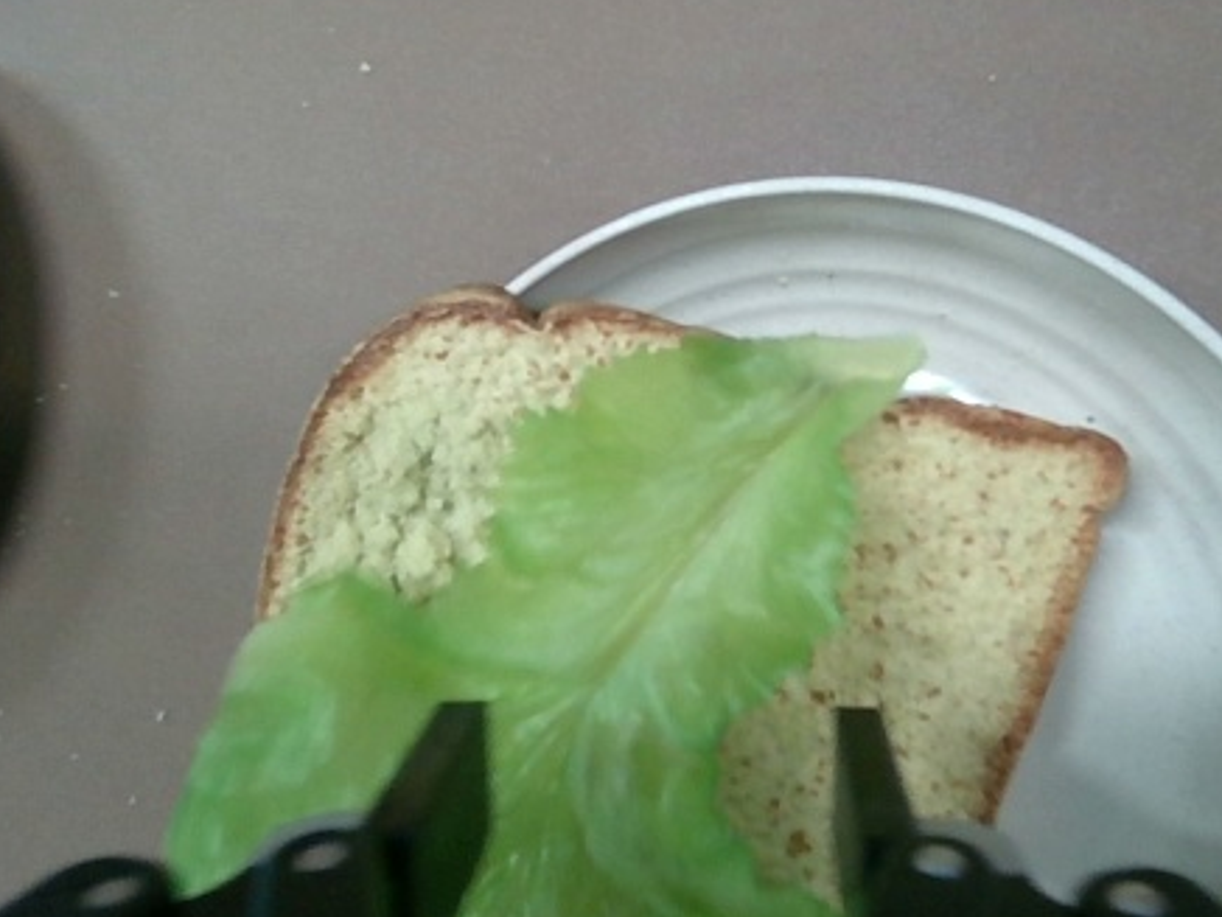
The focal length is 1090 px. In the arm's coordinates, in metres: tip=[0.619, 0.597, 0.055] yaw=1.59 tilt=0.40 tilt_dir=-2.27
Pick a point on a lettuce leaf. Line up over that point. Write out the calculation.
Lettuce leaf: pixel (657, 576)
Going straight down, the gripper lands at: (672, 758)
Error right in the image: about -0.003 m
Error up in the image: about 0.027 m
Image right, in the arm's axes = (cos(yaw), sin(yaw)) = (cos(1.59), sin(1.59)) = (-0.019, 1.000)
Image up, in the arm's axes = (-sin(yaw), cos(yaw)) = (-1.000, -0.019)
Move = error right * image right + error up * image up = -0.003 * (-0.019, 1.000) + 0.027 * (-1.000, -0.019) = (-0.027, -0.004) m
Target = tip + move = (0.619, 0.597) + (-0.027, -0.004) = (0.592, 0.593) m
Length of the move = sqrt((-0.027)^2 + (-0.004)^2) = 0.027 m
Lined up before moving (within 0.02 m)? 0.027 >= 0.02, so no
